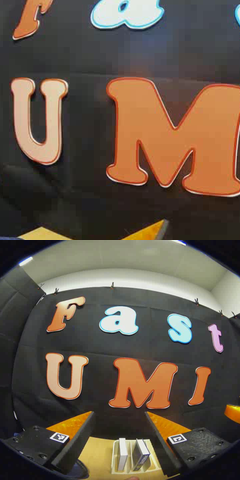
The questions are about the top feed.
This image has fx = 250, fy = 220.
Input: How far is pixel [230, 85] from me, looking through this camera?
1: 317 mm
2: 140 mm
3: 211 mm
4: 477 mm
Output: 4
Input: i need the depth for pixel [91, 209]
1: 1502 mm
2: 3127 mm
3: 721 mm
Output: 3
Input: How far does the camera sit from pixel [202, 93]?
1: 284 mm
2: 506 mm
Output: 2
Input: What is the depth value of pixel [230, 112]?
1: 806 mm
2: 1359 mm
3: 478 mm
4: 2292 mm
Output: 3
Input: Checking: how far is pixel [202, 93] from pixel [230, 112]?
1: 79 mm
2: 136 mm
Output: 1
Input: Find the distance between pixel [120, 29] and the camera.
1: 1355 mm
2: 2960 mm
3: 621 mm
Output: 3
